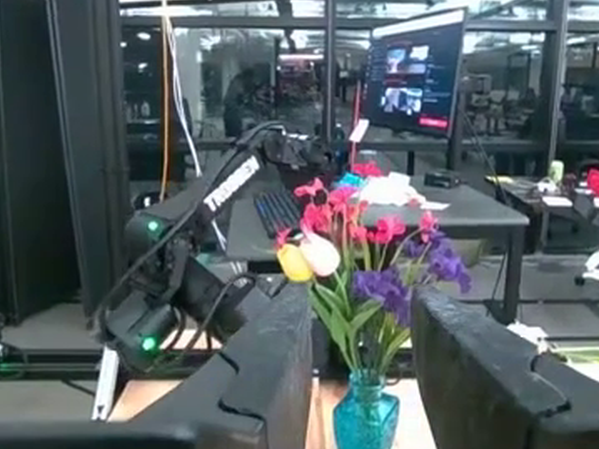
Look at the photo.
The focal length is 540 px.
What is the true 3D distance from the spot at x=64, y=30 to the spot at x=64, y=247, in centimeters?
112.7 cm

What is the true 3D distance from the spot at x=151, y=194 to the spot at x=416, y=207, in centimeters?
223.3 cm

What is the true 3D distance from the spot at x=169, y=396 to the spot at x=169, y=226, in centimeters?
56.6 cm

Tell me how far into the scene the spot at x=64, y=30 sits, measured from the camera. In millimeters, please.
2523 mm

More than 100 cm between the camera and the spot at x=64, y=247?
Yes

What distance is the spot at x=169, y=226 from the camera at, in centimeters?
61.4 cm

